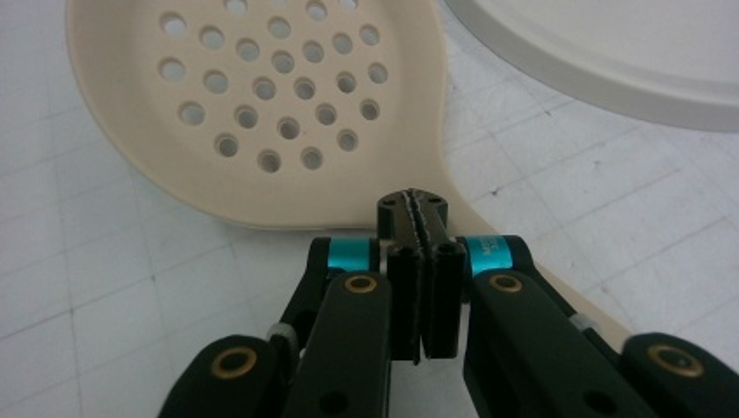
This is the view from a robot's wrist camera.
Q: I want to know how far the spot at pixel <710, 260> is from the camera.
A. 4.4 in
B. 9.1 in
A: A. 4.4 in
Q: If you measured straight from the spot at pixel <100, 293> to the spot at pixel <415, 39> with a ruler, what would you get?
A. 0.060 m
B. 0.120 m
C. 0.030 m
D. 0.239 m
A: B. 0.120 m
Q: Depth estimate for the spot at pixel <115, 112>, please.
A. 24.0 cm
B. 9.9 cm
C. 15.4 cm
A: B. 9.9 cm
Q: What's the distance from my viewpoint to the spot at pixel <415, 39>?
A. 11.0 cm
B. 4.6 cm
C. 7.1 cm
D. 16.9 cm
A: A. 11.0 cm
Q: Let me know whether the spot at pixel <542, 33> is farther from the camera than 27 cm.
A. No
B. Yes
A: A. No
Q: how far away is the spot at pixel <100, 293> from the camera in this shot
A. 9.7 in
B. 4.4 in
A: B. 4.4 in
